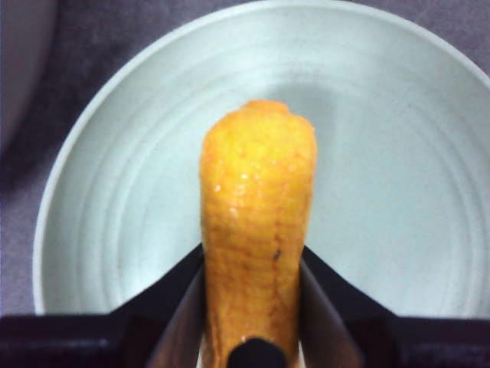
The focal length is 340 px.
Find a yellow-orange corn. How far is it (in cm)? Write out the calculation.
Position in the image: (259, 151)
Edge pixels: (258, 100), (258, 336)
Apparent span = 336 − 100 = 236 px
True span ≈ 7.1 cm
Distance from the camera = focal length × true span ÷ apparent span = 340 × 7.1 ÷ 236 = 10.2 cm
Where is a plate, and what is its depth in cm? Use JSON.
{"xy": [395, 103], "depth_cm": 15.2}
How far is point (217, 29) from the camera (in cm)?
13.4
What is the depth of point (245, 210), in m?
0.09
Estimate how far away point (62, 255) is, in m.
0.13
